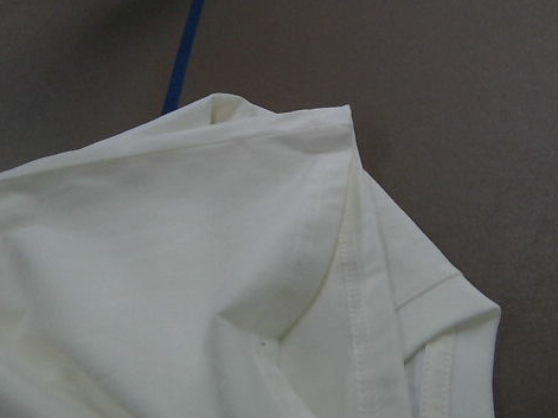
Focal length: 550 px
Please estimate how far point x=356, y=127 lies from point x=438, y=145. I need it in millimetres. ~48 mm
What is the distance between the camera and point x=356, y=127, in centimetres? 30.2 cm from the camera.
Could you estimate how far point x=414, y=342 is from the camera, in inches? Looks like 8.7 in.
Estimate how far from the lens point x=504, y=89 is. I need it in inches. Depth: 11.2 in.
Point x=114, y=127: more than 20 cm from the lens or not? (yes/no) yes
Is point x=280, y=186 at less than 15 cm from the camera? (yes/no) no
